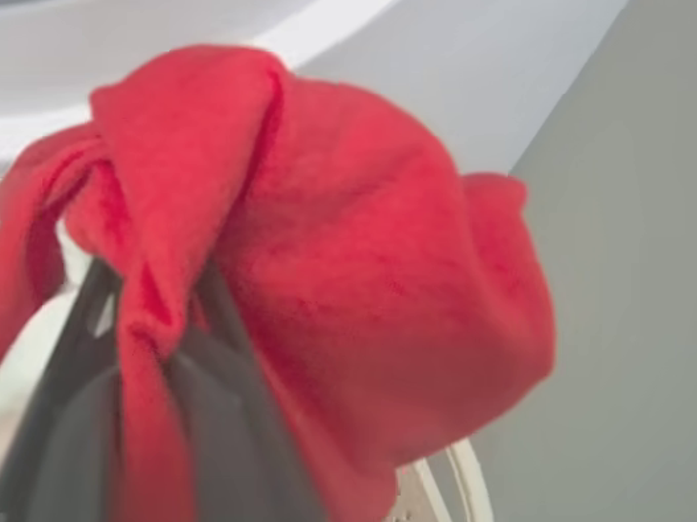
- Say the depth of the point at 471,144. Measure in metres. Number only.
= 0.432
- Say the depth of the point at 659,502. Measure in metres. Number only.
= 0.524
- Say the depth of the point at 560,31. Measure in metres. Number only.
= 0.364
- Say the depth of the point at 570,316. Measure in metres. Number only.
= 0.589
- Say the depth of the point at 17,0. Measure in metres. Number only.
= 0.242
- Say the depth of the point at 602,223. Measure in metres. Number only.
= 0.653
